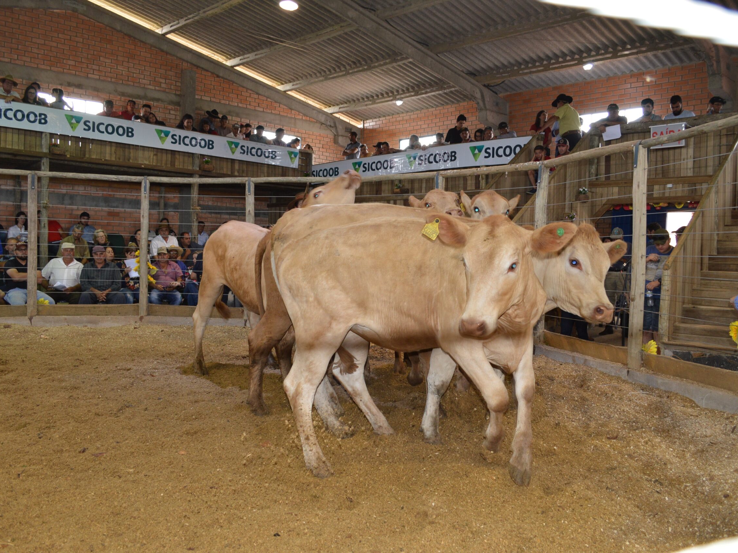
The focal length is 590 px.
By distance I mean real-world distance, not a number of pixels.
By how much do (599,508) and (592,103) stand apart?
17.0 metres

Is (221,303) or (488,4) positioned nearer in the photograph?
(221,303)

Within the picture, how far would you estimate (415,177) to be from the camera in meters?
7.84

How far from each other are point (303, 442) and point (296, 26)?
15027 millimetres

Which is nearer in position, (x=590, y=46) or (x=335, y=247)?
(x=335, y=247)

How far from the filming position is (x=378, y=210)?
4179mm

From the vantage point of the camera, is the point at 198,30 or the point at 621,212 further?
the point at 198,30

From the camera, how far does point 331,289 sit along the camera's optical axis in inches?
144

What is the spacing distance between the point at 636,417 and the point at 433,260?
2133mm

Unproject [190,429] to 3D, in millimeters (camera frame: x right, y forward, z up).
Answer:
(-1260, 4150, -1082)

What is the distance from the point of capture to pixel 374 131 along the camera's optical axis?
2287 cm

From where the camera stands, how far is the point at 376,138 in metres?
22.7

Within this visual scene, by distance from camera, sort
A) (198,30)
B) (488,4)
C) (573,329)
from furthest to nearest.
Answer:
(198,30), (488,4), (573,329)

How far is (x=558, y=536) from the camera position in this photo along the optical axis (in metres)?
2.67

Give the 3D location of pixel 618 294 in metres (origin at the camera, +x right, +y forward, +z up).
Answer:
(3.29, 7.71, -0.23)

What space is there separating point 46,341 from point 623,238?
30.1 ft

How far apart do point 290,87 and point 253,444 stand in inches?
719

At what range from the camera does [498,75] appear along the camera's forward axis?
1705 centimetres

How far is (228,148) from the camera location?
15633 millimetres

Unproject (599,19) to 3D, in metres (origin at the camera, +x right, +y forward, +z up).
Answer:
(5.31, 13.47, 5.92)

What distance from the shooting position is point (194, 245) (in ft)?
37.2

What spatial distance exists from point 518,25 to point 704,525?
1350cm

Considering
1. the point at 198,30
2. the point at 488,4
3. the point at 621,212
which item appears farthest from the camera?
the point at 198,30
